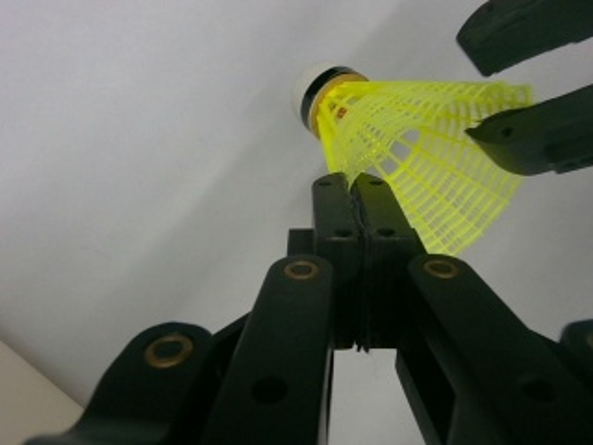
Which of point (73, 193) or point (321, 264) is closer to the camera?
point (321, 264)

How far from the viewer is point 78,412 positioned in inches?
7.56

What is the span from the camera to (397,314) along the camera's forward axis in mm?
88

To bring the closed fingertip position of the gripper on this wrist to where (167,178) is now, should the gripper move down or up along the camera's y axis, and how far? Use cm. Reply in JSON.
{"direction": "up", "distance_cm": 2.4}

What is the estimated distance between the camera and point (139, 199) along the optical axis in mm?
204

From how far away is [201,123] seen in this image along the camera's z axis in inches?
8.15

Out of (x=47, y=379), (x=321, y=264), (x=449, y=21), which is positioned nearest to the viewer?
(x=321, y=264)

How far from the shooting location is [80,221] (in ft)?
0.66

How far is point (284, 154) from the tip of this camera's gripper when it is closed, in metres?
0.11

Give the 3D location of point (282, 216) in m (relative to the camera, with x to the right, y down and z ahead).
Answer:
(-0.007, -0.003, 0.205)

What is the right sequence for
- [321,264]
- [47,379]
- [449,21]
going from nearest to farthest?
[321,264] → [47,379] → [449,21]

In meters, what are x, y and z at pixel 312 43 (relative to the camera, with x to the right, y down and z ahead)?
(0.009, -0.094, 0.212)

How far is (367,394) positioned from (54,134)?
0.20 m

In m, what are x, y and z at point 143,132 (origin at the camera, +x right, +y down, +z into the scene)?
(-0.076, -0.045, 0.206)

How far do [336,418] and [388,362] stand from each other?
0.04 m

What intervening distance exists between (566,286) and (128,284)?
0.23 meters

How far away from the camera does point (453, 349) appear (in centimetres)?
5.9

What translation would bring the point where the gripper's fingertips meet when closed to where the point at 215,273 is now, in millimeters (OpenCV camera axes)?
(-56, 23, 91)

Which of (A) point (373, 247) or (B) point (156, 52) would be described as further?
(B) point (156, 52)

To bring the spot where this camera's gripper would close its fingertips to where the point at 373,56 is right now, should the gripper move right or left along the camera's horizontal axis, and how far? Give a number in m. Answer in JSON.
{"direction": "right", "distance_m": 0.025}

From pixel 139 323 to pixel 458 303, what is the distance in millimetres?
171

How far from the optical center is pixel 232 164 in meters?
0.21

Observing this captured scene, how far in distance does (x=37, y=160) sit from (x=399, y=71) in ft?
0.62

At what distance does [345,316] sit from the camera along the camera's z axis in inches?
3.56

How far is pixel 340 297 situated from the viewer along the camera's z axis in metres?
0.09

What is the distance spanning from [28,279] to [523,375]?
21.7 centimetres

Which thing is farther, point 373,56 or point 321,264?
point 373,56
